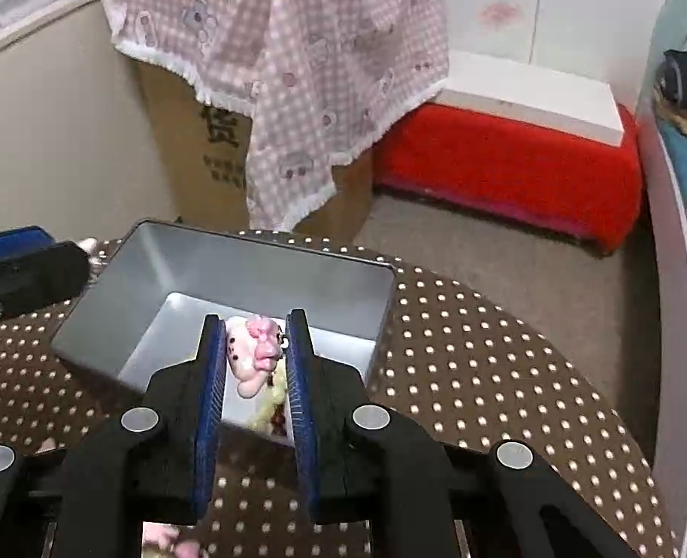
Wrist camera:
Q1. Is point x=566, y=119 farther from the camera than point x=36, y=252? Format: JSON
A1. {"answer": true}

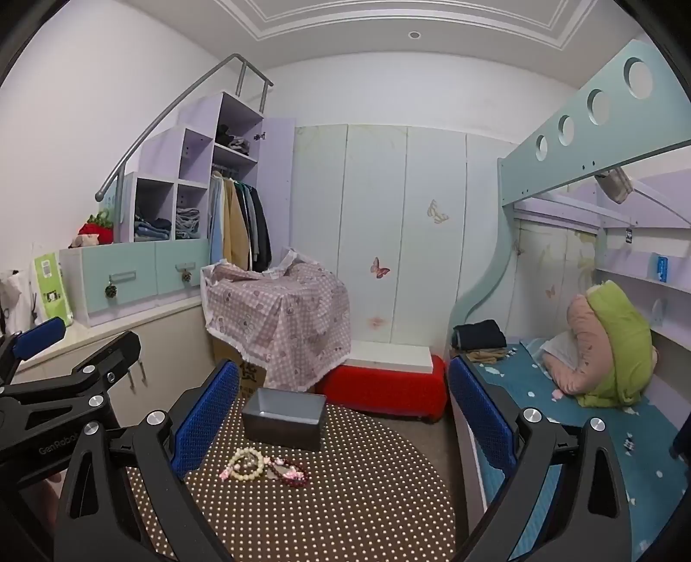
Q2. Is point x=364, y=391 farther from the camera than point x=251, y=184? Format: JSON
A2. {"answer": false}

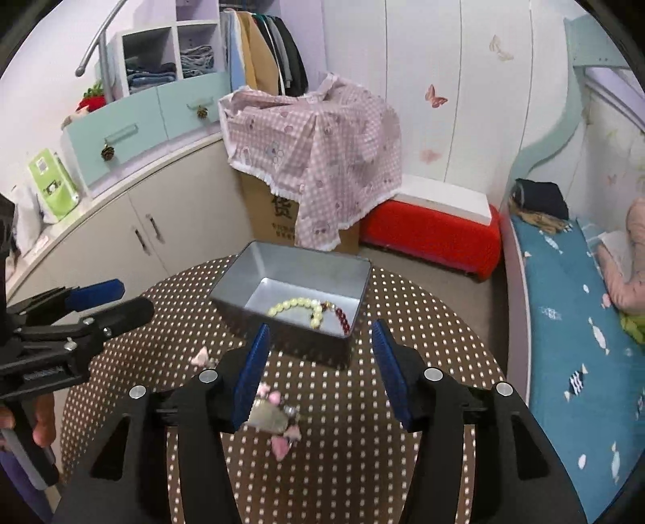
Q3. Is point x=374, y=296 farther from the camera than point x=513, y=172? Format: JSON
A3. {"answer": false}

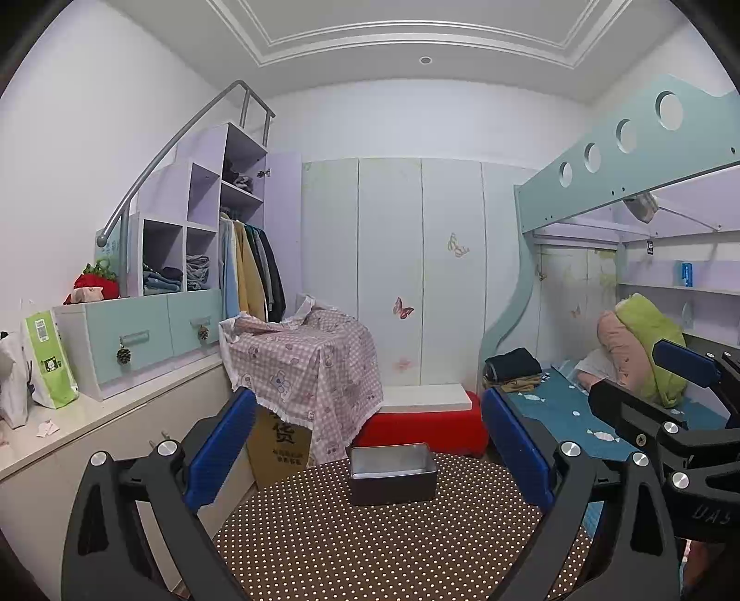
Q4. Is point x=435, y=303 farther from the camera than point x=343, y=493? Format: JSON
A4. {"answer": true}

